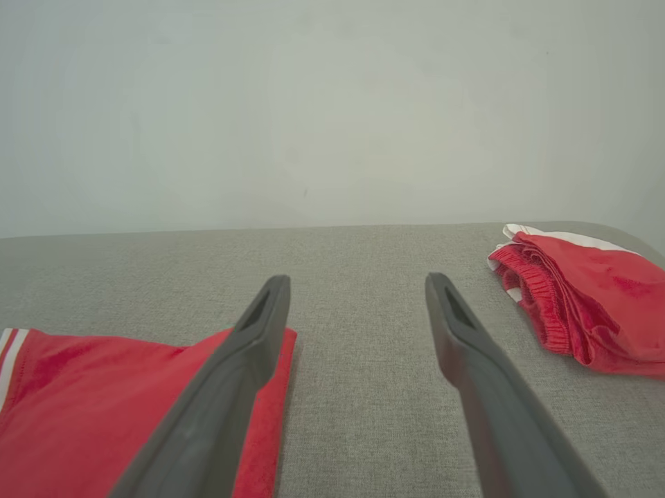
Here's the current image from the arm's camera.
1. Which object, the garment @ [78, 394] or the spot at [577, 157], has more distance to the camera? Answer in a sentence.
As for the garment @ [78, 394] and the spot at [577, 157], the farther away is the spot at [577, 157].
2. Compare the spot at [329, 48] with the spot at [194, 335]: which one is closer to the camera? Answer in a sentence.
Of the spot at [194, 335] and the spot at [329, 48], the one nearer the lens is the spot at [194, 335].
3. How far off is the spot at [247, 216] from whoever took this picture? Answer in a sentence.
The distance from the camera to the spot at [247, 216] is 63.8 centimeters.
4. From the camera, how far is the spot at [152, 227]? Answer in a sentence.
Looking through the camera, the spot at [152, 227] is about 67.1 centimeters away.
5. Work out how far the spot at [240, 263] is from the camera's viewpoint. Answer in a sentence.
In this image, the depth of the spot at [240, 263] is roughly 38.2 centimeters.
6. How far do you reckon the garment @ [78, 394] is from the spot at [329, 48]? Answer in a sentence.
Measured point to point, the garment @ [78, 394] and the spot at [329, 48] are 49.6 centimeters apart.
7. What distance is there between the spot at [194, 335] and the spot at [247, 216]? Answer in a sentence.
The actual distance between the spot at [194, 335] and the spot at [247, 216] is close to 38.3 centimeters.
